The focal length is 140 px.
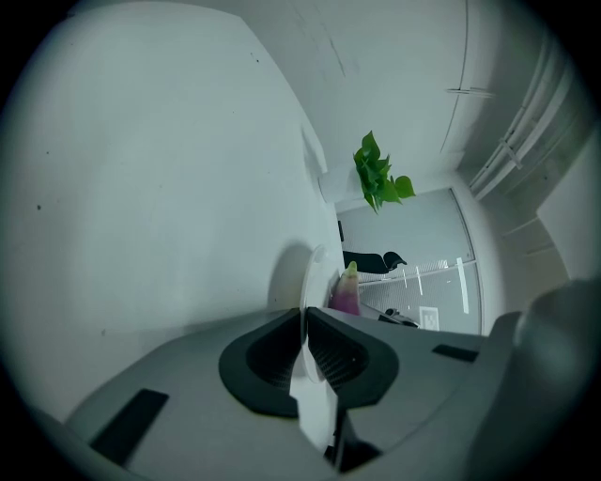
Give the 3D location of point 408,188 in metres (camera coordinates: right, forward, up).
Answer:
(0.268, 0.296, 0.130)

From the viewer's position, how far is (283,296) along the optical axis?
121 mm

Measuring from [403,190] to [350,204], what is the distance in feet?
6.038

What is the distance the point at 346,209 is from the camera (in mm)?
2124

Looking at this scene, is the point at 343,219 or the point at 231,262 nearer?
the point at 231,262

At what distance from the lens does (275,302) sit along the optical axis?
0.109 metres

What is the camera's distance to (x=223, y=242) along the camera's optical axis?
77 mm

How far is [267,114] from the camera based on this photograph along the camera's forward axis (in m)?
0.156

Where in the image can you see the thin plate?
[316,276]

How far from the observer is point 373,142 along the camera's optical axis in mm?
277

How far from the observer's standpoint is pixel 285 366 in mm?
76

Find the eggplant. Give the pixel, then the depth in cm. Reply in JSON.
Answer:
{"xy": [346, 294], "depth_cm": 17.7}

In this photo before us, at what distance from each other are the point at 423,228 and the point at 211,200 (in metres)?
2.301

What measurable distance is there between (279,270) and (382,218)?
7.011 feet

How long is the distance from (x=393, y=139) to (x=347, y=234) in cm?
135.4

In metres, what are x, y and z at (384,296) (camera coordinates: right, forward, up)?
(1.096, 1.665, -0.757)

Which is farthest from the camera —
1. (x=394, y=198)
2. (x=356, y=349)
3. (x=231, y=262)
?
(x=394, y=198)

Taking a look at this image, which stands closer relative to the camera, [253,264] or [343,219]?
[253,264]

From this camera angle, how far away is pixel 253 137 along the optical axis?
121mm
